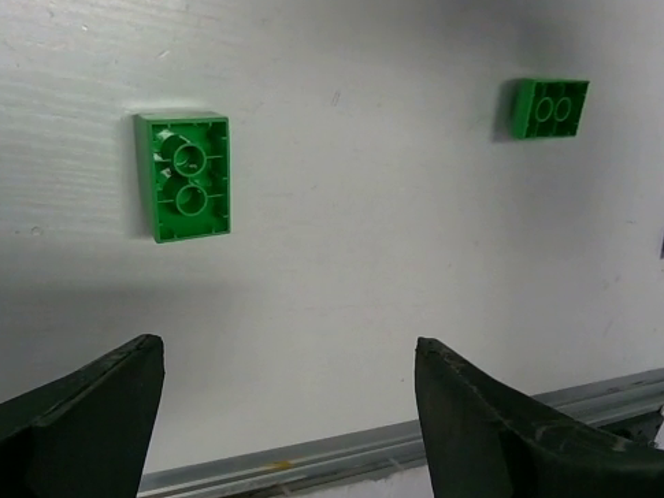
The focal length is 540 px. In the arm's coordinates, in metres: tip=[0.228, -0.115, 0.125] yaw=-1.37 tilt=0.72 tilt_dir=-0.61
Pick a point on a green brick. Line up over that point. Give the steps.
Green brick: at (184, 160)
Spot straight below the gripper: (159, 239)
Error right in the image ≈ 0.008 m
Error up in the image ≈ 0.037 m
Image right, in the arm's axes = (cos(yaw), sin(yaw)) = (cos(-1.37), sin(-1.37)) = (0.199, -0.980)
Image up, in the arm's axes = (-sin(yaw), cos(yaw)) = (0.980, 0.199)
Move = error right × image right + error up × image up = 0.008 × (0.199, -0.980) + 0.037 × (0.980, 0.199) = (0.038, 0.000) m
Goal = tip + move = (0.228, -0.115) + (0.038, 0.000) = (0.266, -0.115) m
Length of the move = √(0.038² + 0.000²) = 0.038 m
Lined up before moving (within 0.02 m)? 0.038 ≥ 0.02, so no
